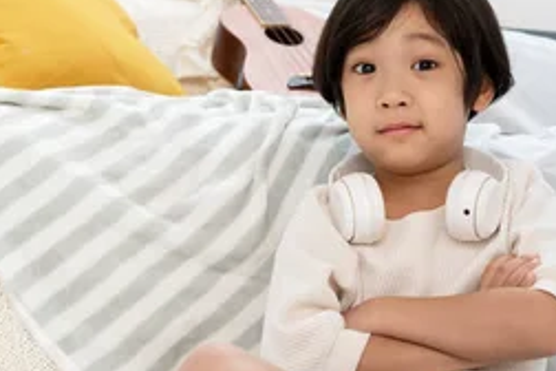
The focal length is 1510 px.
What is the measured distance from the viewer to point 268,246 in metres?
1.54

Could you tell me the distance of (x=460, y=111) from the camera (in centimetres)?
145

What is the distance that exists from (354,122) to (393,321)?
8.6 inches

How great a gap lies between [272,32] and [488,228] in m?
0.88

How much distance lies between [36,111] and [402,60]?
40 cm

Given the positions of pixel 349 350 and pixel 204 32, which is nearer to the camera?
pixel 349 350

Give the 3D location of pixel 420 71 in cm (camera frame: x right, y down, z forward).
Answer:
(14, -11, 144)

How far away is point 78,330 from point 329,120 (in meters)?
0.36

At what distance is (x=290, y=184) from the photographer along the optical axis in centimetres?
157

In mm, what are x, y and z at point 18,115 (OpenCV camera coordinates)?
(-263, -71, 1563)

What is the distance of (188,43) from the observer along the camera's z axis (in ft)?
7.78

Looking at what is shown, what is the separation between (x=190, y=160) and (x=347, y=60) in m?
0.20

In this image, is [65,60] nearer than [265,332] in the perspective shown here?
No

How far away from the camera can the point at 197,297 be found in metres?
1.52

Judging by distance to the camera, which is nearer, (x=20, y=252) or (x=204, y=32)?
(x=20, y=252)

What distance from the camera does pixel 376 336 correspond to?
4.34 feet

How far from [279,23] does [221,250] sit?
2.40ft

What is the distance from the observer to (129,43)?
202cm

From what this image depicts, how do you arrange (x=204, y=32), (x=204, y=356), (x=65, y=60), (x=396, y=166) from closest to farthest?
(x=204, y=356)
(x=396, y=166)
(x=65, y=60)
(x=204, y=32)

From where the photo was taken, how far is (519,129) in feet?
6.97

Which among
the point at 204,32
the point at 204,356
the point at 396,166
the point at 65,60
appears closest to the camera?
the point at 204,356

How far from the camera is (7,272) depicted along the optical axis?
1466mm

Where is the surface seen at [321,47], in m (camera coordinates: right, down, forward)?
(0.04, -0.14, 1.50)
